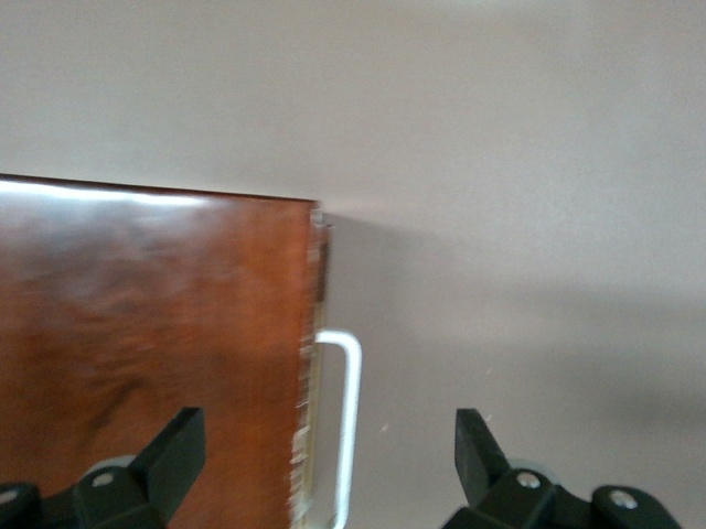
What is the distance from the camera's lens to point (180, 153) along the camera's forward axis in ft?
1.47

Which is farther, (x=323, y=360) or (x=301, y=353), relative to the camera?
(x=323, y=360)

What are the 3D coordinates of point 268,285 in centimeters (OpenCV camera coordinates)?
(-5.2, 1.0, 25.2)

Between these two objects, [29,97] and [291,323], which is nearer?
[291,323]

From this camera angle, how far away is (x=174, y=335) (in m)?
0.25

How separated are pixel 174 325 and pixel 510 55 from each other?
42.8 centimetres

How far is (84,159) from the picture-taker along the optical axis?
0.44 metres

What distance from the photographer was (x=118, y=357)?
9.93 inches

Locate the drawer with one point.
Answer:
(311,364)

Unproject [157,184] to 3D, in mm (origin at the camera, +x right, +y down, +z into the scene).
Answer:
(-211, -90, 449)

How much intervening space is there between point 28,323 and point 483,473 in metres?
0.26

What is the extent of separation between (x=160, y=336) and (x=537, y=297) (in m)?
0.39

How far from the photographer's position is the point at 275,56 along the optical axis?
442 millimetres

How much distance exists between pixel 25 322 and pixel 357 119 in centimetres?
34.0

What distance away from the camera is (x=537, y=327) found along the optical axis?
1.586 feet

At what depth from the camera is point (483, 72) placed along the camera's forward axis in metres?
0.45

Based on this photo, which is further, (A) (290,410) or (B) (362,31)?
(B) (362,31)

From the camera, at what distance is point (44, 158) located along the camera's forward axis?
1.448ft
